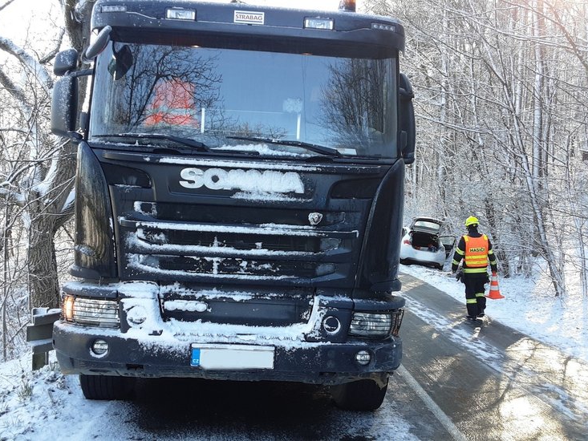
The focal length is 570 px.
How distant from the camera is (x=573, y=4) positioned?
9.22 meters

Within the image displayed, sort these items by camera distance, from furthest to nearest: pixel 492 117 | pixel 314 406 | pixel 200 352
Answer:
pixel 492 117 > pixel 314 406 > pixel 200 352

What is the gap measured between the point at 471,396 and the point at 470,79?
985 cm

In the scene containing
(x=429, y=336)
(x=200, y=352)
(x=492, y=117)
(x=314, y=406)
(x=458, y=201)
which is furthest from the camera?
(x=458, y=201)

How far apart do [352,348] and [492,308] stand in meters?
8.96

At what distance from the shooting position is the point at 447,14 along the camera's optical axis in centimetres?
1306

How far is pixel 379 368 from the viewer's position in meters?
3.78

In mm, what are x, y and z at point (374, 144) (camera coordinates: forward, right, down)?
(4012, 562, -534)

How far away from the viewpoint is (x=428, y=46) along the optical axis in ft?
55.3

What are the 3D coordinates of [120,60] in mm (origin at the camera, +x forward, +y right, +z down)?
(3808, -1181, -1091)

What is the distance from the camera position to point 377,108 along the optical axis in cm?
407

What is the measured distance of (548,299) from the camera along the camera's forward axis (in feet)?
43.1

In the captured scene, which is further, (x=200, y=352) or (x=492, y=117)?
(x=492, y=117)

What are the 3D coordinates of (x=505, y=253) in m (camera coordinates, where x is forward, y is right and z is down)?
(16.02, 5.88, 0.93)

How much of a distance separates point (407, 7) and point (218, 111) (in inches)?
570

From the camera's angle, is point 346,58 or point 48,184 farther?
point 48,184

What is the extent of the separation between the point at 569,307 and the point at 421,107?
726 centimetres

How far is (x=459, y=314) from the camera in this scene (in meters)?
10.3

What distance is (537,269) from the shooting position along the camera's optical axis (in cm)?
1633

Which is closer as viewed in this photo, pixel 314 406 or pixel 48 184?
pixel 314 406

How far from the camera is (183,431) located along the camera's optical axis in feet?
13.0

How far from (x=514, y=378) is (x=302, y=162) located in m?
4.12

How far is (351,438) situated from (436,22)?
484 inches
